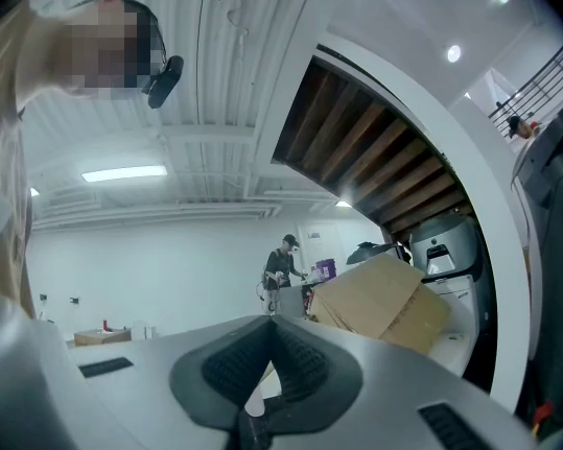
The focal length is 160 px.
### what depth is the spot at <357, 119> at
I need it in m. Just the number.
1.42

### what depth is the spot at <202, 226> at
I need it in m. Just the number.
2.89

### what depth is the spot at <167, 213> at
I need it in m. Just the number.
2.42

